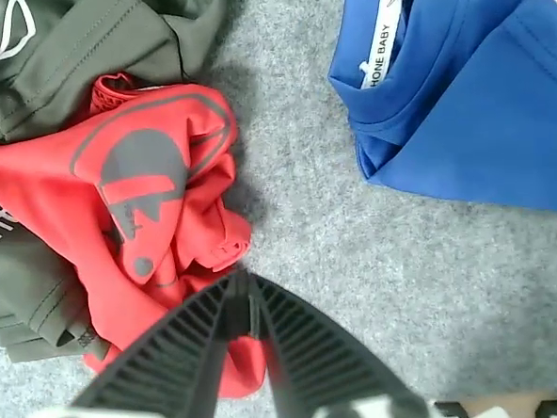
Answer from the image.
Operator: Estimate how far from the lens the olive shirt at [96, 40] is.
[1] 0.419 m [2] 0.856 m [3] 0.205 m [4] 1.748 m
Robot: 3
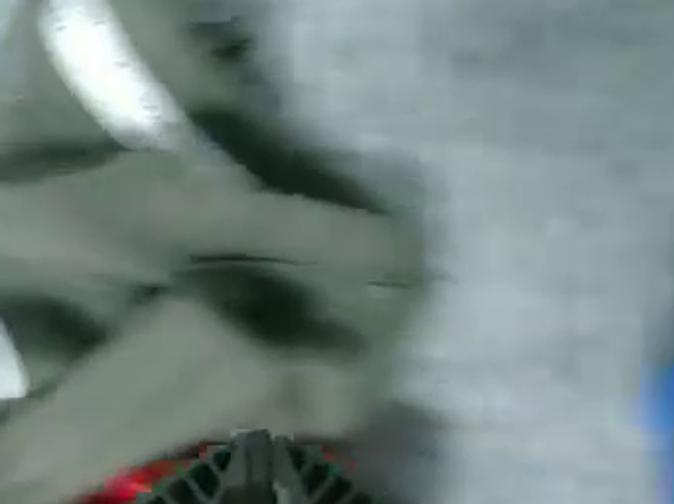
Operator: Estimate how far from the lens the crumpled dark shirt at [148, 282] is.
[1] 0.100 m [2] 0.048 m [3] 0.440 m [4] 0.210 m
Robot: 4
